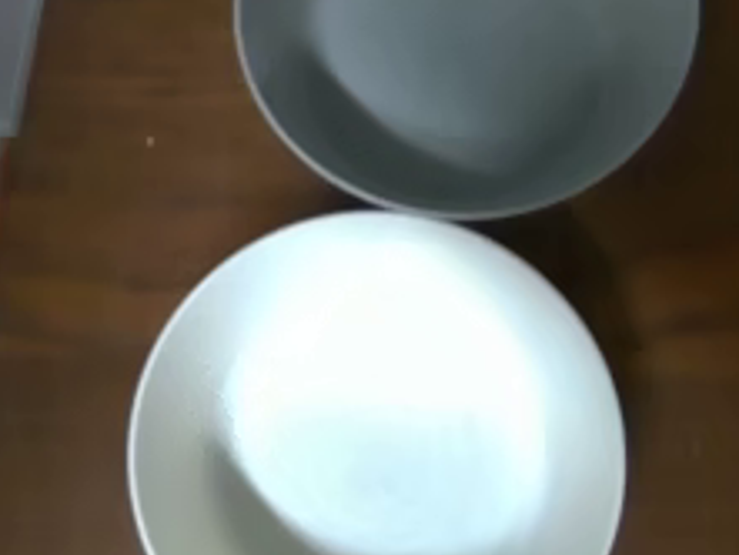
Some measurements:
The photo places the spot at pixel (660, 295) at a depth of 31 centimeters.
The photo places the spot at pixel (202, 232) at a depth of 32 centimeters.
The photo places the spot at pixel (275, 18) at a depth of 31 centimeters.
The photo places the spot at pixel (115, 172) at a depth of 33 centimeters.
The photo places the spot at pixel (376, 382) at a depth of 31 centimeters.
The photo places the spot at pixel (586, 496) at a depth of 27 centimeters.
